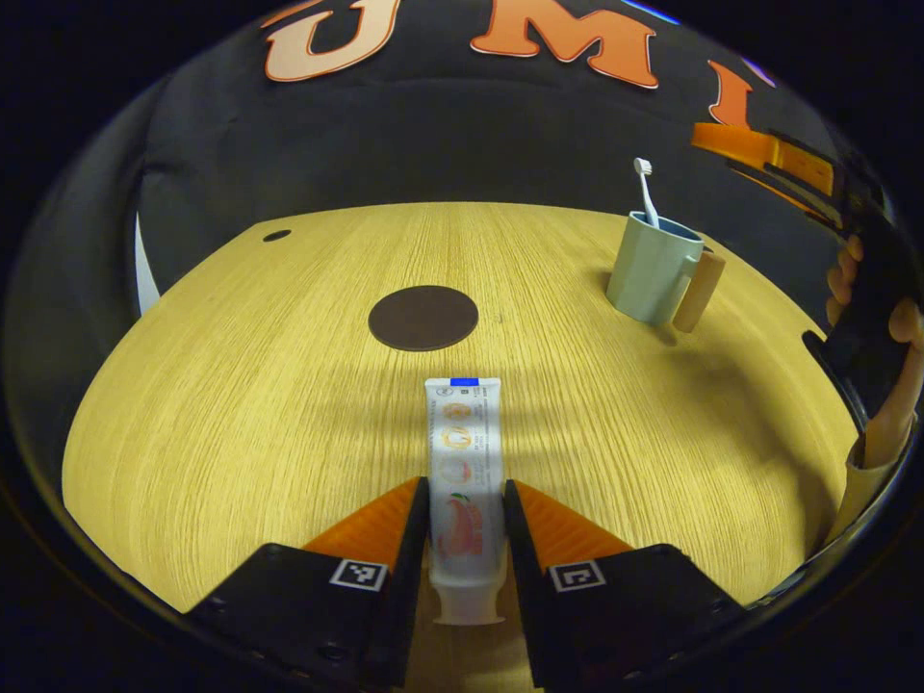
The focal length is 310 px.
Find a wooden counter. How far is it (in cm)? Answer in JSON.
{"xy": [236, 404], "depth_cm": 18.6}
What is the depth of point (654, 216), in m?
0.23
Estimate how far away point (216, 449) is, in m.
0.15
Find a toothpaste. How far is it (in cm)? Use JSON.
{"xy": [464, 462], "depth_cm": 13.5}
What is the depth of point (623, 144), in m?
0.41
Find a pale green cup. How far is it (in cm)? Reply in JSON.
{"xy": [653, 269], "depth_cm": 23.4}
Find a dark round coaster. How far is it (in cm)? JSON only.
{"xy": [423, 318], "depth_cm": 26.7}
